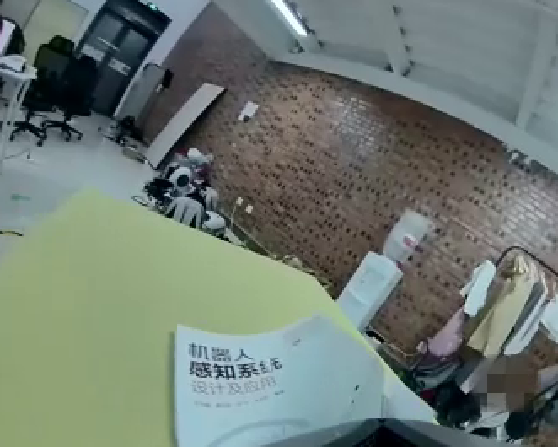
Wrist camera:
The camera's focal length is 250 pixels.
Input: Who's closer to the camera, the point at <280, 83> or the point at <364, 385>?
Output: The point at <364, 385> is closest.
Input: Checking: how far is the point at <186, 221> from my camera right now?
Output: Depth: 7.7 ft.
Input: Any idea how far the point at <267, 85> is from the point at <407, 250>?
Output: My estimate is 11.2 ft.
